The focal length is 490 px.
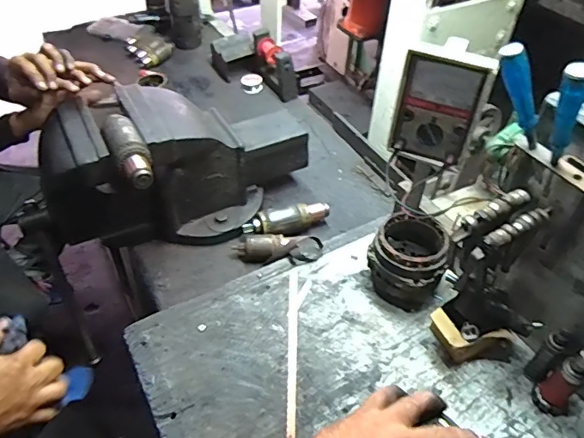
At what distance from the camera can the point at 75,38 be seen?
1593 millimetres

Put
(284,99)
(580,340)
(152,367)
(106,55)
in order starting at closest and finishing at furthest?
(580,340) → (152,367) → (284,99) → (106,55)

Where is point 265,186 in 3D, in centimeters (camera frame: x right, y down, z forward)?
(-6.0, -7.3, 111.0)

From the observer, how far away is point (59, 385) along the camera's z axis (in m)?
0.624

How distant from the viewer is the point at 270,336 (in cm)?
82.9

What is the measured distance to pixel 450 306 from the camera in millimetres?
795

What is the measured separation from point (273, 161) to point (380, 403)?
65.6 centimetres

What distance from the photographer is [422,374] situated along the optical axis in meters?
0.787

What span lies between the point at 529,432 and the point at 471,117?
1.544 ft

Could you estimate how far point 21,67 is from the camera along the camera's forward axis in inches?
30.51

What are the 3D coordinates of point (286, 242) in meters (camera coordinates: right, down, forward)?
(-0.011, 0.047, 0.968)

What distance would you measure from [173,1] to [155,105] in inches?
25.50

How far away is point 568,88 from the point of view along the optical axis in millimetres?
518

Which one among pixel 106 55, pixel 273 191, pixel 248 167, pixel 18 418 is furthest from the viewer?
pixel 106 55

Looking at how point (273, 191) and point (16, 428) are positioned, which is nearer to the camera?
point (16, 428)

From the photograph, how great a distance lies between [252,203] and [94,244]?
3.925 feet

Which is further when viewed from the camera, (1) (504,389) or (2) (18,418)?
(1) (504,389)

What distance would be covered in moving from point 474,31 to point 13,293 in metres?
1.482

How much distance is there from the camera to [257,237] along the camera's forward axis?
3.197 ft

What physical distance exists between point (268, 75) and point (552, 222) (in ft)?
3.132

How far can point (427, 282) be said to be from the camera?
81.4cm

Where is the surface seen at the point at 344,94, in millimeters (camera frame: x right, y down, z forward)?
(181, -431, 1691)

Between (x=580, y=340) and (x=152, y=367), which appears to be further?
(x=152, y=367)
